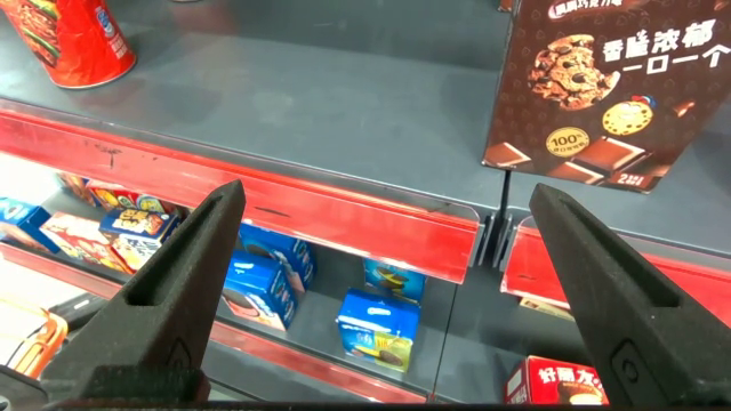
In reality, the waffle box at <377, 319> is 95 millimeters wide.
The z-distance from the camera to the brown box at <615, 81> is 159 millimeters.
